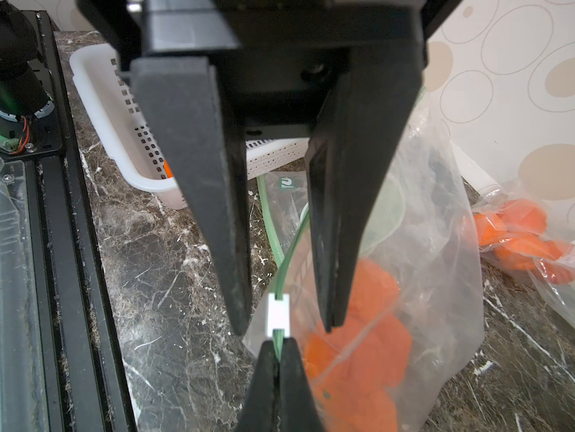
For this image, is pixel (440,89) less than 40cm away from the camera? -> nope
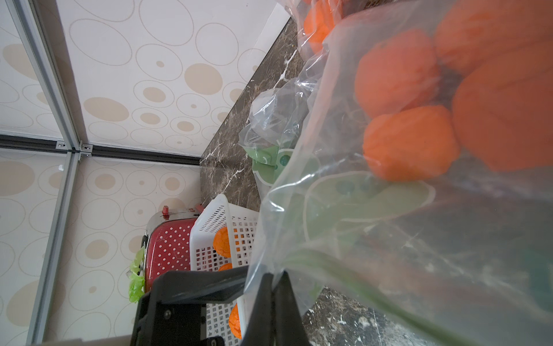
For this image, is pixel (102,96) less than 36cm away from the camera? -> nope
